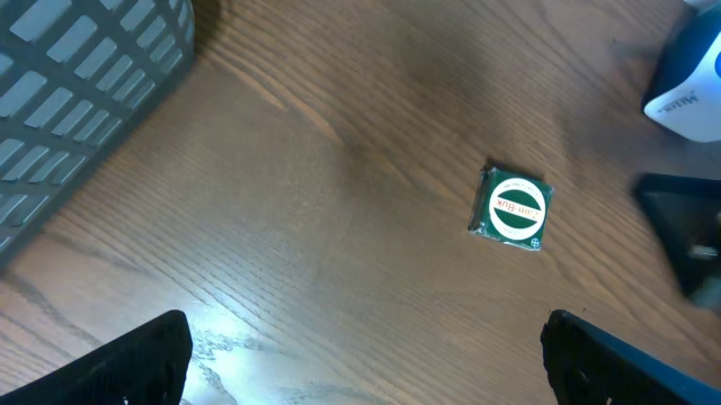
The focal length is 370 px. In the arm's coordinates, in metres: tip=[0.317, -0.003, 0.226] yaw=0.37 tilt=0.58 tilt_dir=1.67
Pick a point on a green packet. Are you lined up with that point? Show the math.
Green packet: pixel (512, 204)
Going straight down, the gripper lands at: (315, 267)
Error right in the image ≈ 0.175 m
Error up in the image ≈ 0.058 m
Image right, in the arm's axes = (cos(yaw), sin(yaw)) = (cos(0.37), sin(0.37)) = (0.932, 0.362)
Image up, in the arm's axes = (-sin(yaw), cos(yaw)) = (-0.362, 0.932)
Move = error right * image right + error up * image up = 0.175 * (0.932, 0.362) + 0.058 * (-0.362, 0.932) = (0.142, 0.117) m
Goal = tip + move = (0.317, -0.003) + (0.142, 0.117) = (0.459, 0.114) m
Length of the move = sqrt(0.142^2 + 0.117^2) = 0.184 m
Lined up (within 0.02 m)? 0.184 >= 0.02, so no
